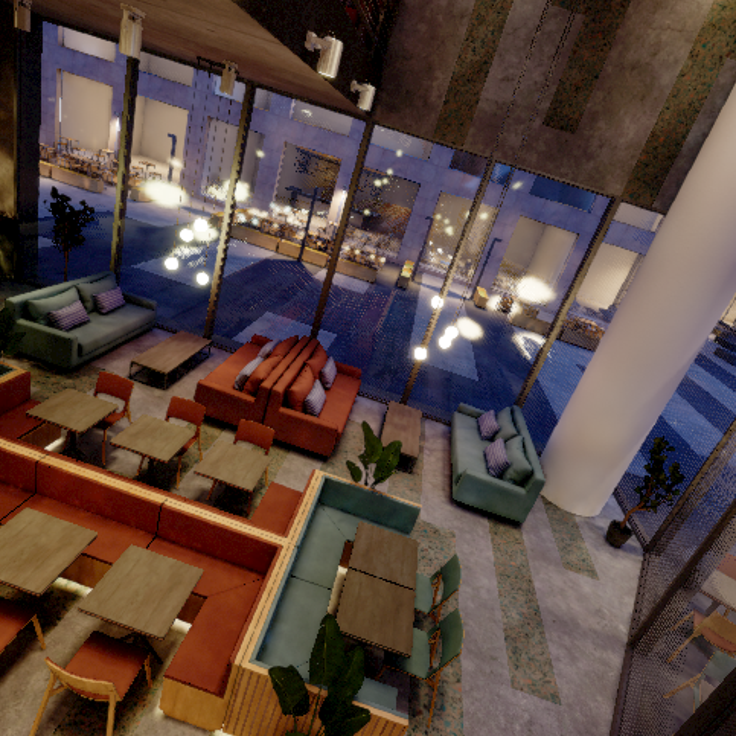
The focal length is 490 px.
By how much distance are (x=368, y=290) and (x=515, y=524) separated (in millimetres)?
12756

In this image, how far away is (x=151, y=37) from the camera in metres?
5.77

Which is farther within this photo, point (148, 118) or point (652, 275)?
point (148, 118)

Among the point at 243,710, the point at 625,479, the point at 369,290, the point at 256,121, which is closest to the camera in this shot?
the point at 243,710

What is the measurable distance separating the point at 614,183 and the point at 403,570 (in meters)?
6.49

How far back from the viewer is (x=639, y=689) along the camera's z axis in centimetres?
504

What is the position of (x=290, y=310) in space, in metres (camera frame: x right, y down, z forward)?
(-2.23, -1.65, 13.88)

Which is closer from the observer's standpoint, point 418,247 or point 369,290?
point 369,290

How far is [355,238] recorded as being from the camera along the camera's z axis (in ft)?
89.0

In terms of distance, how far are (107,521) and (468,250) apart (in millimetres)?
30574

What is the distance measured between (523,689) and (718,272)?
5434 millimetres

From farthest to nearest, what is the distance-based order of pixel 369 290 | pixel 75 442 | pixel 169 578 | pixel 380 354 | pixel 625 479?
pixel 369 290 → pixel 380 354 → pixel 625 479 → pixel 75 442 → pixel 169 578

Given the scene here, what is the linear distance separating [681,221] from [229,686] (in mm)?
7186

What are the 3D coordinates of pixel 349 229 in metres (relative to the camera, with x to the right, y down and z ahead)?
(-1.02, -7.47, 26.33)

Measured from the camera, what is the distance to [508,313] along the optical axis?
864 inches

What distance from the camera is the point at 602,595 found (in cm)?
627

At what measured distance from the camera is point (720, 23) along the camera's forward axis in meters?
6.64

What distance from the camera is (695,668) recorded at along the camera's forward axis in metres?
5.61

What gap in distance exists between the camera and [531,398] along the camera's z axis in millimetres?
13115

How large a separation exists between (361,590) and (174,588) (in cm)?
154

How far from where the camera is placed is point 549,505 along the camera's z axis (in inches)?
308

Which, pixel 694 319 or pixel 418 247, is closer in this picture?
pixel 694 319

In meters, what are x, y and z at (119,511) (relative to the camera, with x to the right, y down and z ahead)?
(-2.29, 1.32, 4.43)
